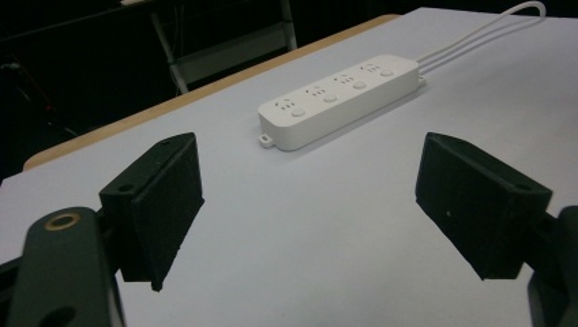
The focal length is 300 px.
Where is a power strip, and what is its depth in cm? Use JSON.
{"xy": [315, 109], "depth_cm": 31.8}
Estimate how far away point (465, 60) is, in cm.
41.5
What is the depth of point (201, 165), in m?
0.328
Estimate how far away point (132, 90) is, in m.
1.732
